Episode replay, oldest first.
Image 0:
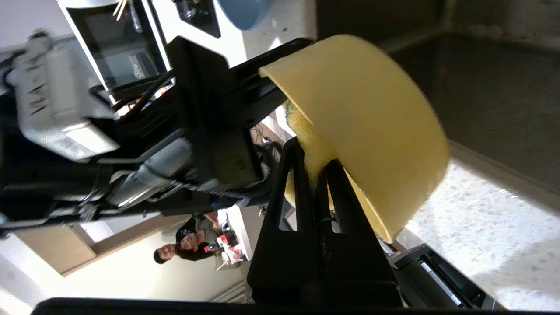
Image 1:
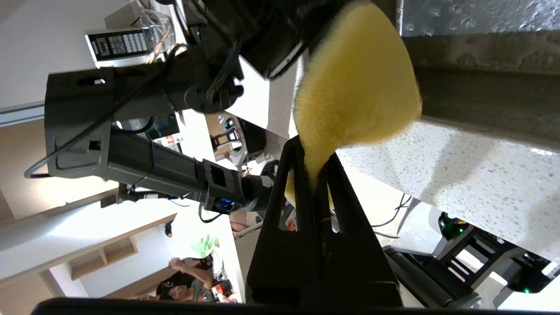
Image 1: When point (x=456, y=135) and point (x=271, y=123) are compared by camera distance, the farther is point (x=271, y=123).
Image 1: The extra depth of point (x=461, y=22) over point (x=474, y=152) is one hundred fifty-four millimetres.
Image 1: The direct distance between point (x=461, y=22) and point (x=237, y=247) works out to one thousand three hundred ninety-two millimetres.
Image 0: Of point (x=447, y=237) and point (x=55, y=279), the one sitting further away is point (x=55, y=279).
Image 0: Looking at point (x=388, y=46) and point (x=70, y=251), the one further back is point (x=70, y=251).
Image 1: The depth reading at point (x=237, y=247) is one thousand five hundred twenty-two millimetres.
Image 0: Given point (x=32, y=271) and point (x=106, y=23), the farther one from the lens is point (x=32, y=271).
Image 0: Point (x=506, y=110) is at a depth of two hundred twenty-seven millimetres.
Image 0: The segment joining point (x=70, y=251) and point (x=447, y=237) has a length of four thousand seventy-two millimetres.
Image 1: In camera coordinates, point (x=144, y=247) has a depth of four thousand seven hundred one millimetres.
